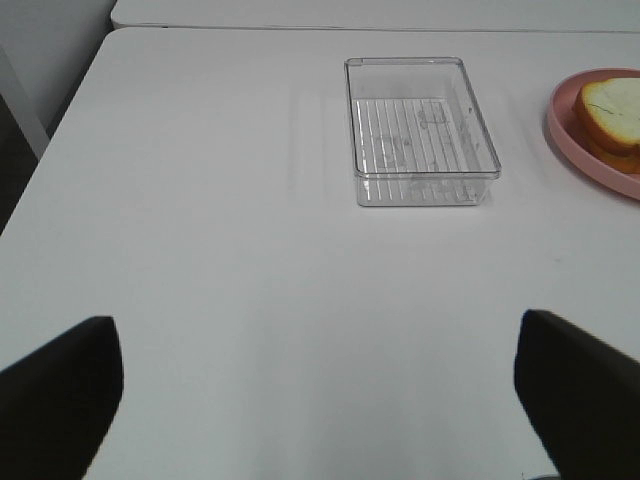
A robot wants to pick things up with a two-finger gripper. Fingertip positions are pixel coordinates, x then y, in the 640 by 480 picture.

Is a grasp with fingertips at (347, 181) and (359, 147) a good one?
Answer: No

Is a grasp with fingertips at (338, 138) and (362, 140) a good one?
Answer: Yes

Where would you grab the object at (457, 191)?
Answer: [[447, 136], [494, 136]]

